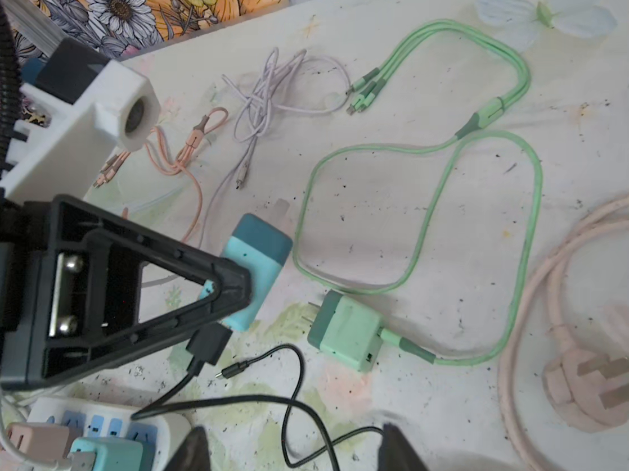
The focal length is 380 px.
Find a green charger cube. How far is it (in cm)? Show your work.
Pixel: (346, 331)
Endpoints: (316, 317), (380, 346)
Apparent size = √((380 − 316)² + (346 − 317)²) = 70 px
Actual size ≈ 4.8 cm
Distance from the camera = focal length × actual size ÷ apparent size = 380 × 4.8 ÷ 70 = 26.1 cm
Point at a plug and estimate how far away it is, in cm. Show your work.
Pixel: (593, 399)
Endpoints: (567, 422), (601, 353)
Apparent size = √((601 − 567)² + (422 − 353)²) = 77 px
Actual size ≈ 3.7 cm
Distance from the camera = focal length × actual size ÷ apparent size = 380 × 3.7 ÷ 77 = 18.3 cm
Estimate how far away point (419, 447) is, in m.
0.239
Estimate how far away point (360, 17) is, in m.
0.435
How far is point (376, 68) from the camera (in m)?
0.383
